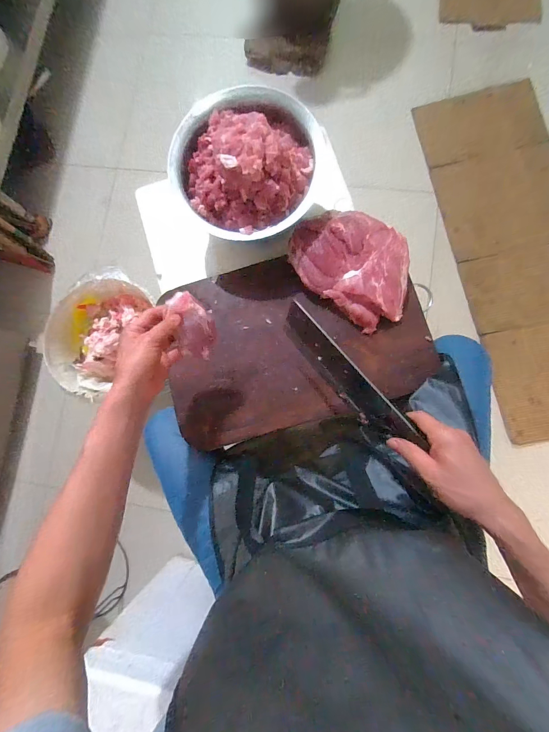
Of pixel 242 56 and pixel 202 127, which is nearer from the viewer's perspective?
pixel 202 127

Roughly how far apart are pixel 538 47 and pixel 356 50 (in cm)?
81.7

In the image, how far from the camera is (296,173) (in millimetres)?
555

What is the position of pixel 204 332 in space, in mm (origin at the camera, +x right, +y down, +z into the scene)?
(-106, -50, 476)

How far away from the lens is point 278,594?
329mm

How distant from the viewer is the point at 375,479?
51.5 centimetres

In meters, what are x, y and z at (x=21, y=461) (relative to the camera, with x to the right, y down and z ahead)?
(-0.904, 0.342, 1.126)

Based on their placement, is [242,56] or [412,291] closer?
[412,291]

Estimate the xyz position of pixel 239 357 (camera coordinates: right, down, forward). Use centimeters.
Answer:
(-6.8, -1.7, 61.2)

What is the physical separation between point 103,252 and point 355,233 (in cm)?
113.3

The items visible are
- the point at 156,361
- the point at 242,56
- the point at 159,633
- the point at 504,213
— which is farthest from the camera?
the point at 242,56

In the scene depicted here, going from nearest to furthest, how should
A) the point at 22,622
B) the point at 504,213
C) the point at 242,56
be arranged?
the point at 22,622 → the point at 504,213 → the point at 242,56

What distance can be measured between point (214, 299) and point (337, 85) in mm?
1228

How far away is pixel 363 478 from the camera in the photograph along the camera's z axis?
20.56 inches

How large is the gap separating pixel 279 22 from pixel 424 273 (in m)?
1.049

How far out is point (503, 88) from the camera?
104.5cm

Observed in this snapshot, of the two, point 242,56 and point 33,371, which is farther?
point 242,56

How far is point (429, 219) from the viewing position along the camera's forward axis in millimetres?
1056

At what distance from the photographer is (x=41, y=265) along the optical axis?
116.0 cm

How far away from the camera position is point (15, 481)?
111.7 cm

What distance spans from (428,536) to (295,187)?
1.796ft

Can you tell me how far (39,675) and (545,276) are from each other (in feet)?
4.598

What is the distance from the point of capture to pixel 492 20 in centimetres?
122.3
